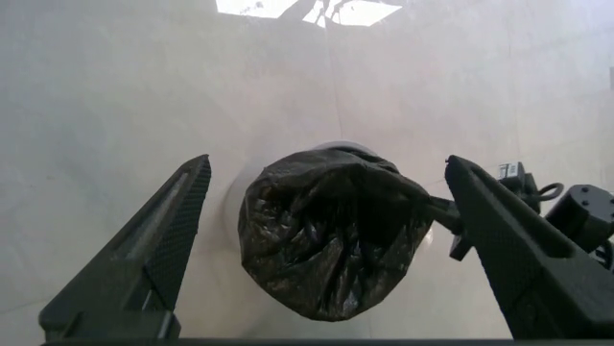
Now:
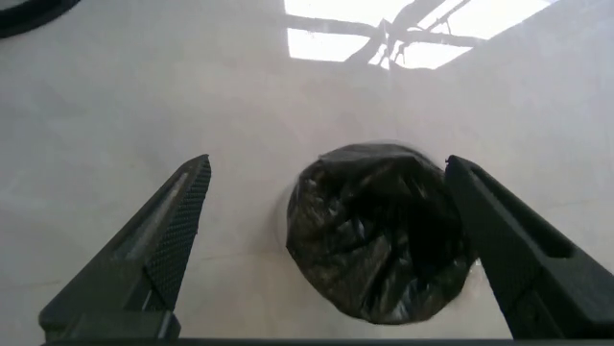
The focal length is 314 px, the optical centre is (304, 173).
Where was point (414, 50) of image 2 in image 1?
[349, 10]
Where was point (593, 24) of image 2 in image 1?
out of view
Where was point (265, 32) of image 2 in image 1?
out of view
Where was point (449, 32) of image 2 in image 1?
out of view
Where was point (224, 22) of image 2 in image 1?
out of view
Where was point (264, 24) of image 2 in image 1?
out of view
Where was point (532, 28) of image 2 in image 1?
out of view
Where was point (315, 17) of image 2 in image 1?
out of view
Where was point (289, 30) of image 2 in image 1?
out of view
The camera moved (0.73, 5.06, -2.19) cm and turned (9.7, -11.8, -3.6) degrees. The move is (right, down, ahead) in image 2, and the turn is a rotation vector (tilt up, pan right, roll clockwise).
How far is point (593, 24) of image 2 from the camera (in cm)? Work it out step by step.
In image 1: out of view, so can't triangulate
Depth by eye ≈ 88.2 cm
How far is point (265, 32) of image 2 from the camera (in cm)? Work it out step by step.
In image 1: out of view, so can't triangulate
Depth by eye ≈ 61.3 cm
